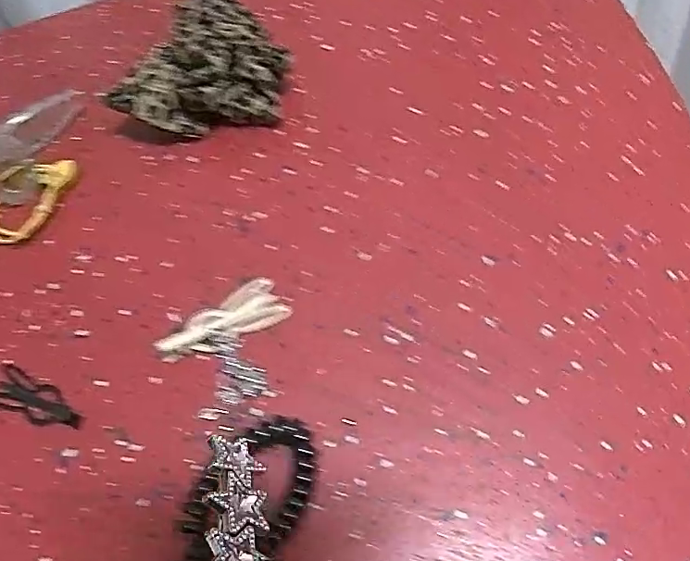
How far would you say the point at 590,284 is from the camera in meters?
0.243

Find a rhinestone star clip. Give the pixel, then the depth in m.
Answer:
[235,505], 0.128 m

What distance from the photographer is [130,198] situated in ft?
0.897

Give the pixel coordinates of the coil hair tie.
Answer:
(300,478)

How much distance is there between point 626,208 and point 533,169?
0.169 ft

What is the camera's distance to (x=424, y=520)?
190mm

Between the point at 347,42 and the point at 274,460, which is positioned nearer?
the point at 274,460

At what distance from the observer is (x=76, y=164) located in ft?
0.955

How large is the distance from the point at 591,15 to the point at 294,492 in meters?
0.394

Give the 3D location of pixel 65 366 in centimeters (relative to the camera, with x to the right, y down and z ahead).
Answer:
(-12.0, 3.4, 22.5)

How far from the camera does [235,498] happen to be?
129mm

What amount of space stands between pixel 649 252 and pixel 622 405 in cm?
8.4

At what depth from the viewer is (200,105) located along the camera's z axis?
27.6 centimetres

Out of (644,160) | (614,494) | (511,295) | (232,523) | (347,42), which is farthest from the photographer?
(347,42)

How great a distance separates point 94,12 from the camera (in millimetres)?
390

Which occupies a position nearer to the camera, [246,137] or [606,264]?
[606,264]

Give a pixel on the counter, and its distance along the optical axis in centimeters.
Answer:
(518, 269), 24.5 centimeters

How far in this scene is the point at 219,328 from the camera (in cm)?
22.7

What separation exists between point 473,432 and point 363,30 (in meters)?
0.258

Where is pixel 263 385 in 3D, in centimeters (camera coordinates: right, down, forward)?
(-3.1, 4.0, 21.7)
